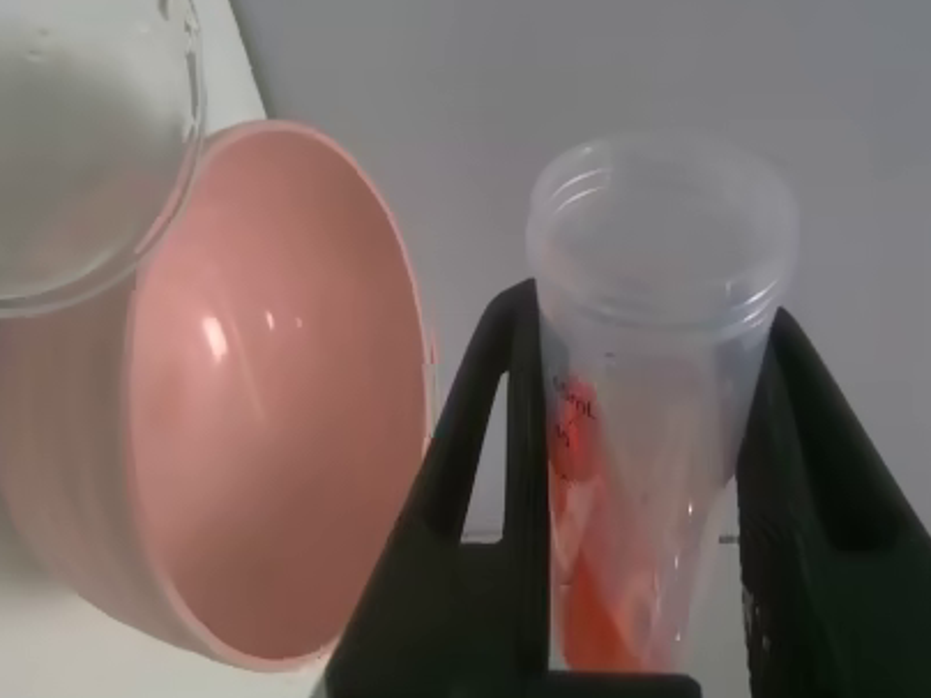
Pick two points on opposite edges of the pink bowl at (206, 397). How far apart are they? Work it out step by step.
Actual size ≈ 14.0 cm
Opposite edges: (61, 578), (409, 272)
Size in the image = sqrt((409 - 61)^2 + (578 - 272)^2) = 463 px
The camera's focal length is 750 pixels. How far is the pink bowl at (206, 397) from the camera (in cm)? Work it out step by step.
Depth = focal length * actual size / size in the image = 750 * 14.0 / 463 = 22.7 cm
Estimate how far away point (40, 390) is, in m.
0.152
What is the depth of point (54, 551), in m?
0.165
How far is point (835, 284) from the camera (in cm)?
31.1
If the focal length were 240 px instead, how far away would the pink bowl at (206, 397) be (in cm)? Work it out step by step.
Depth = focal length * actual size / size in the image = 240 * 14.0 / 463 = 7.3 cm
